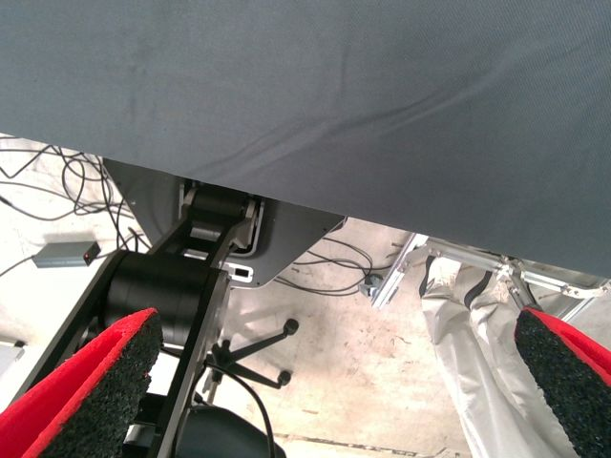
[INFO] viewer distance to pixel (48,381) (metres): 0.067
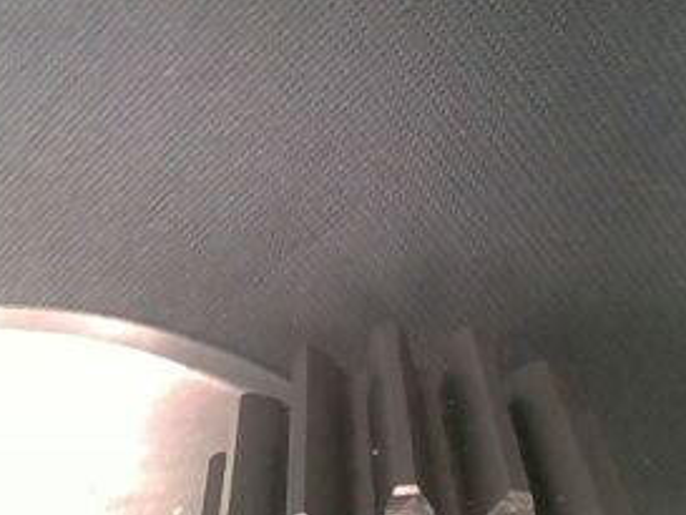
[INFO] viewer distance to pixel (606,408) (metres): 0.132
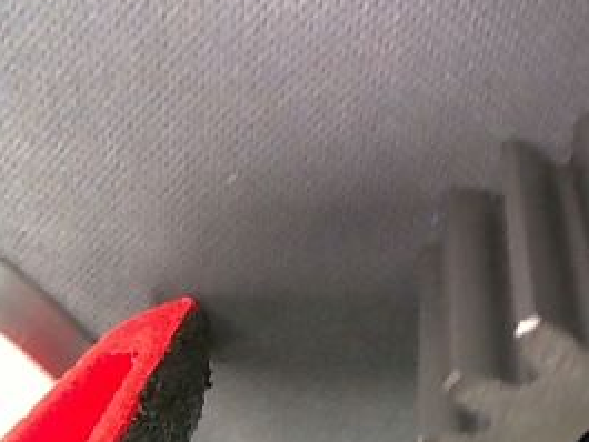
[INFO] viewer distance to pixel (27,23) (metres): 0.083
